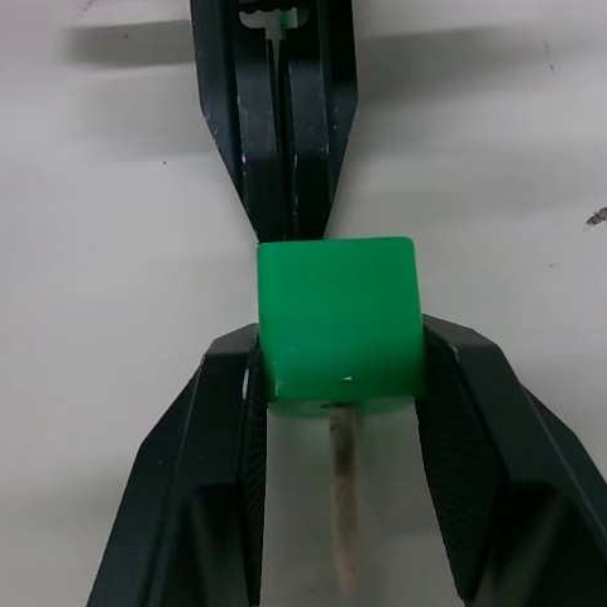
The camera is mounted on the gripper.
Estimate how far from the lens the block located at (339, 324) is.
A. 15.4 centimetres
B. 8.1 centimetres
B
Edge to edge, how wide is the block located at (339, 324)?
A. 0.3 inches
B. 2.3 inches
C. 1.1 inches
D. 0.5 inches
C
